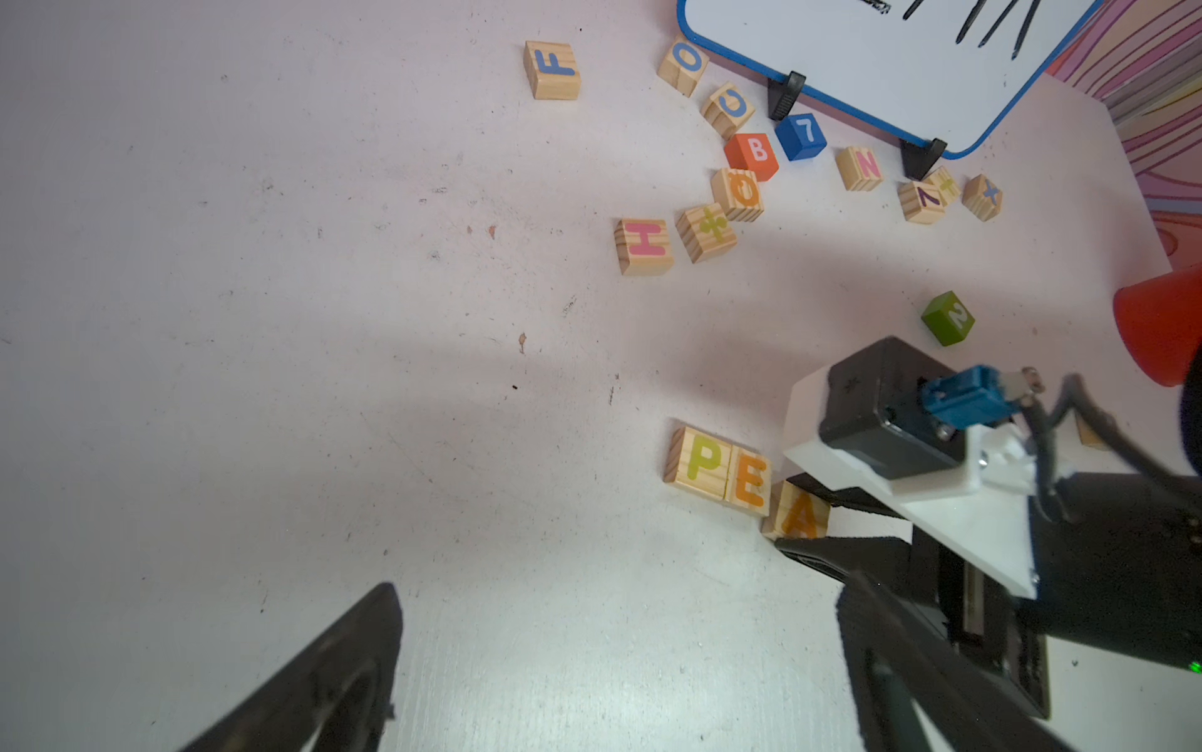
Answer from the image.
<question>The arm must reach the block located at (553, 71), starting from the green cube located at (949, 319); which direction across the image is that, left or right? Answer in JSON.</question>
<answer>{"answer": "left"}</answer>
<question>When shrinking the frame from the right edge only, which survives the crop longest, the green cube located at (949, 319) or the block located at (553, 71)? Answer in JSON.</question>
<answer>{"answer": "the block"}</answer>
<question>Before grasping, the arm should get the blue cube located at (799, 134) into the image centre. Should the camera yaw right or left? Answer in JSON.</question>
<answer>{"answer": "right"}</answer>
